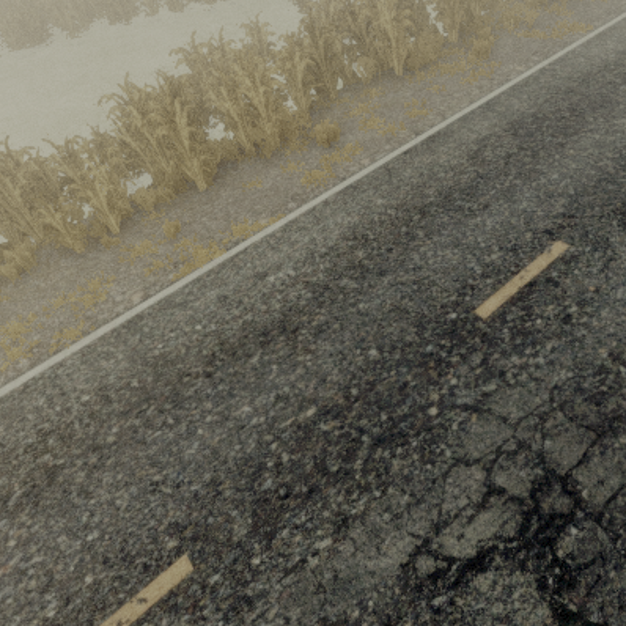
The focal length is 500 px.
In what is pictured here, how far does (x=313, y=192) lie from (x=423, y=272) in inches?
118

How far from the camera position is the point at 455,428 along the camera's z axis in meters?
5.39

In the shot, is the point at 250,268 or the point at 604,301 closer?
the point at 604,301

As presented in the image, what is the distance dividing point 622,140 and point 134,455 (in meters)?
8.63

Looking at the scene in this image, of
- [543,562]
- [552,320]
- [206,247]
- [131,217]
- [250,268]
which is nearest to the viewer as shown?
[543,562]

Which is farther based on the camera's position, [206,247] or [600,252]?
[206,247]

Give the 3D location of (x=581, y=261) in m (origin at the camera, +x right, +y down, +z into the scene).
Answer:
(3.58, -0.70, 6.42)

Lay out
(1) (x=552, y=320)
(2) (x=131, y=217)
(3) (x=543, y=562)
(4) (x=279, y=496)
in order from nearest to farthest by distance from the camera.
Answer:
1. (3) (x=543, y=562)
2. (4) (x=279, y=496)
3. (1) (x=552, y=320)
4. (2) (x=131, y=217)

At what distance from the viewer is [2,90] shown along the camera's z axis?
55.9 feet

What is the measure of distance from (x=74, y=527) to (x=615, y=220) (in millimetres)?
7615

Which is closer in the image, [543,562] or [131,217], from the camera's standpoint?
[543,562]

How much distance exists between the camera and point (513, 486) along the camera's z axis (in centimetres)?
494

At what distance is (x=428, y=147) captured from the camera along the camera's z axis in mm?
8895

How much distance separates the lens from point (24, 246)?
9.39 metres

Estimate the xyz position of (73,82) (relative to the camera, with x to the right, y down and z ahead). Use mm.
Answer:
(-7967, -7767, 16567)

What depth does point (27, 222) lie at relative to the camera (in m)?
9.48

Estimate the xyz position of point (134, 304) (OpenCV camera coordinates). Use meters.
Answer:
(-2.68, -0.19, 7.88)

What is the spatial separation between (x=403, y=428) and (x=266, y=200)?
5155mm

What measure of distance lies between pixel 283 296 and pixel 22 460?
11.8 feet

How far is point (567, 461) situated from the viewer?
4980mm

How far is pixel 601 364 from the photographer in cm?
550

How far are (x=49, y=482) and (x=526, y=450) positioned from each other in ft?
16.8

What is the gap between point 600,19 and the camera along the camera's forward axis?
11.4m
